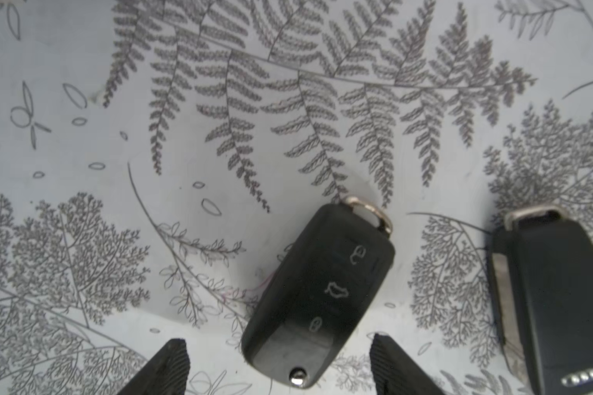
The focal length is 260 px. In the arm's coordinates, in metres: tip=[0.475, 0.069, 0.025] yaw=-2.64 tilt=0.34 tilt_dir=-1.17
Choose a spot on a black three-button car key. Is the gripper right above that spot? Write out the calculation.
Black three-button car key: at (318, 292)
Going straight down, the gripper lands at: (275, 347)
Gap right in the picture ≈ 0.014 m
Gap up in the picture ≈ 0.022 m
Picture right, in the arm's axes = (cos(yaw), sin(yaw)) = (cos(-2.64), sin(-2.64)) = (-0.877, -0.481)
Picture up, in the arm's axes = (-sin(yaw), cos(yaw)) = (0.481, -0.877)
Move = gap right × picture right + gap up × picture up = 0.014 × (-0.877, -0.481) + 0.022 × (0.481, -0.877) = (-0.002, -0.026) m
Goal = tip + move = (0.475, 0.069) + (-0.002, -0.026) = (0.473, 0.043) m
Distance to move = √((-0.002)² + (-0.026)²) = 0.026 m
Lined up (within 0.02 m)? 0.026 ≥ 0.02, so no
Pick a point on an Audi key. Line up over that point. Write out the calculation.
Audi key: at (558, 303)
Going straight down, the gripper lands at: (275, 347)
Gap right in the picture ≈ 0.098 m
Gap up in the picture ≈ 0.017 m
Picture right, in the arm's axes = (cos(yaw), sin(yaw)) = (cos(-2.64), sin(-2.64)) = (-0.877, -0.481)
Picture up, in the arm's axes = (-sin(yaw), cos(yaw)) = (0.481, -0.877)
Move = gap right × picture right + gap up × picture up = 0.098 × (-0.877, -0.481) + 0.017 × (0.481, -0.877) = (-0.078, -0.062) m
Goal = tip + move = (0.475, 0.069) + (-0.078, -0.062) = (0.397, 0.007) m
Distance to move = √((-0.078)² + (-0.062)²) = 0.100 m
Already lined up (within 0.02 m)? 0.100 ≥ 0.02, so no
